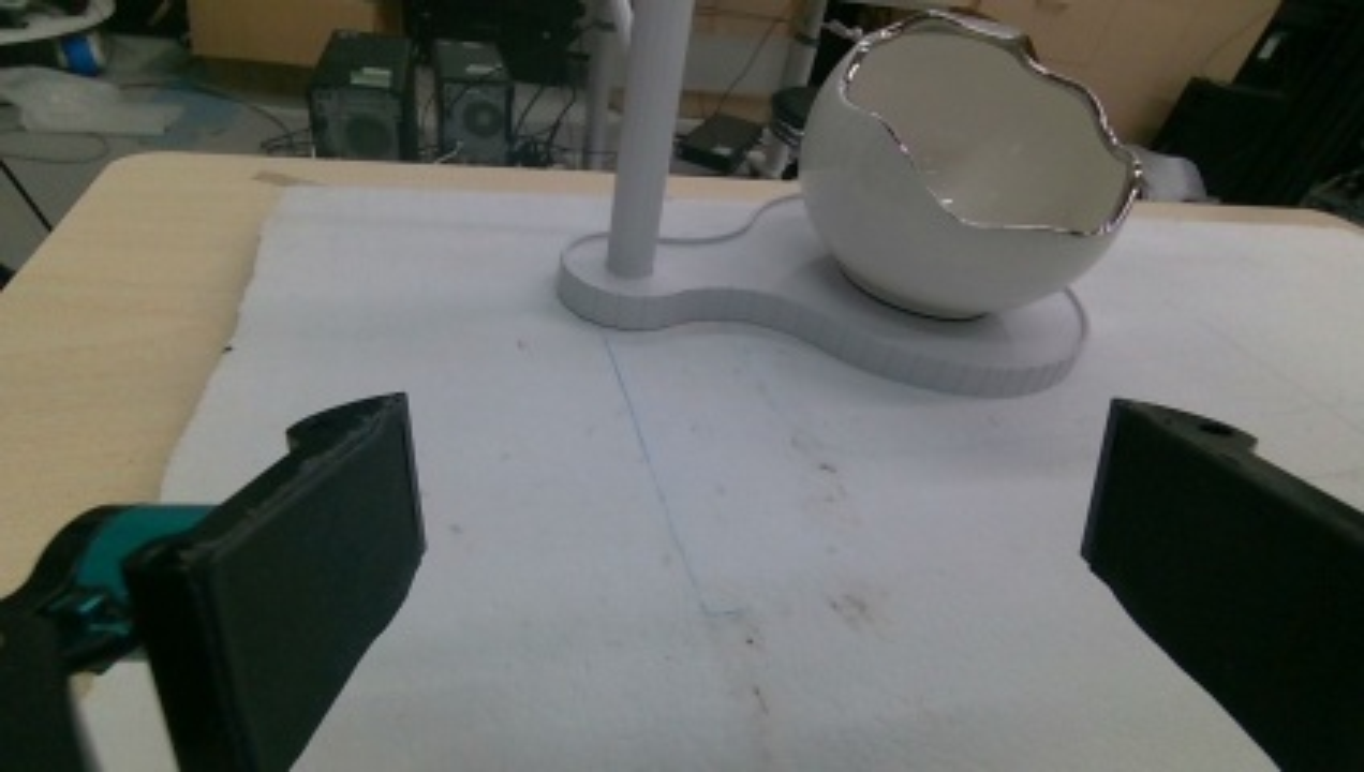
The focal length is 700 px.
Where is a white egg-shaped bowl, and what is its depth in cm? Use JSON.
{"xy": [973, 175], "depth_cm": 33.6}
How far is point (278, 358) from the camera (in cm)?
24.1
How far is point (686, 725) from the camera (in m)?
0.16
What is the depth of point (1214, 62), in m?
2.30
